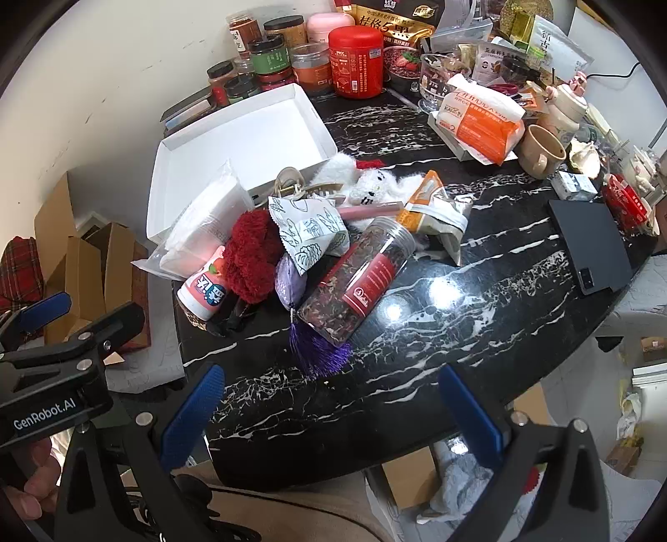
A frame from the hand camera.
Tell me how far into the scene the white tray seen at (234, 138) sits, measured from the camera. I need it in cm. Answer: 40.5 cm
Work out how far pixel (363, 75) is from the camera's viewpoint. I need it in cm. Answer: 35.2 cm
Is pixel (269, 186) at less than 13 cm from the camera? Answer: No
